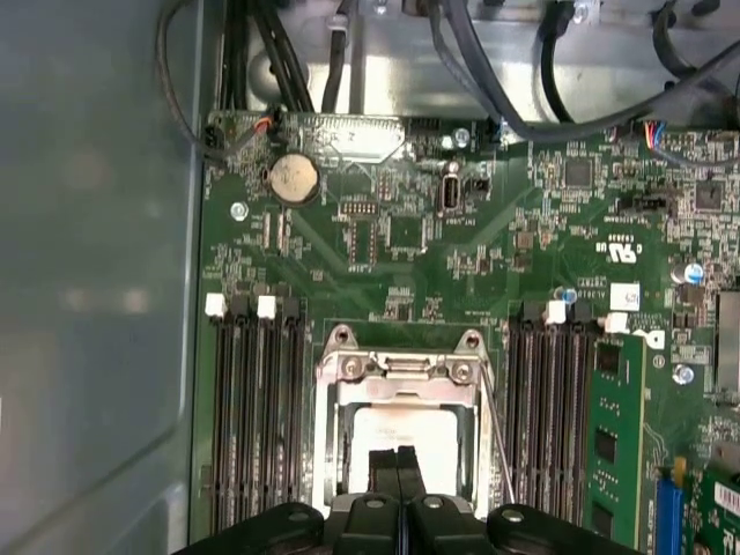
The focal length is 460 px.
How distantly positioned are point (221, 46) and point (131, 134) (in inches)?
3.74

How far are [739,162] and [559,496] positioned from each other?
0.165 meters

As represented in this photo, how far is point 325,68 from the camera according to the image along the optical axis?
21.5cm

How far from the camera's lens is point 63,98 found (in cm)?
11.0

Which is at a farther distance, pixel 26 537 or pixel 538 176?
pixel 538 176

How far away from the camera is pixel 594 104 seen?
212 mm

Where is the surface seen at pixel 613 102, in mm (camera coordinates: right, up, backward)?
(115, 84, -212)

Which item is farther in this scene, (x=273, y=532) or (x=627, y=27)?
(x=627, y=27)

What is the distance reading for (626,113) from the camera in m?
0.188

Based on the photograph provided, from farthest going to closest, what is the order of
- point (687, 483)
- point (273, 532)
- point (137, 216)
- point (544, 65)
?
point (544, 65), point (687, 483), point (137, 216), point (273, 532)

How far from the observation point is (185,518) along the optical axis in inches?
7.70

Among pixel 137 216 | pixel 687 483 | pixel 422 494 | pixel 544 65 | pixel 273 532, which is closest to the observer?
pixel 273 532

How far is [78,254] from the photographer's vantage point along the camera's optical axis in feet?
0.389

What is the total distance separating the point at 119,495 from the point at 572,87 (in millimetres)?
245

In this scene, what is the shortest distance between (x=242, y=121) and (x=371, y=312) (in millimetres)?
100

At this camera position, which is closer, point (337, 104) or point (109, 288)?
point (109, 288)

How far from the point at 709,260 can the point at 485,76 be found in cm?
13.3

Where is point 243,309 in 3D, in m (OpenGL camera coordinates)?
(-0.049, -0.011, -0.180)

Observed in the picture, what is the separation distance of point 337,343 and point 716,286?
16.7 cm

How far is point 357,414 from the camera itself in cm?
18.8

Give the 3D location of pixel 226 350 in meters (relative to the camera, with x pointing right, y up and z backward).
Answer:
(-0.060, -0.029, -0.193)

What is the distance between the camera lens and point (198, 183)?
0.641 ft

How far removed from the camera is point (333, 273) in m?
0.197
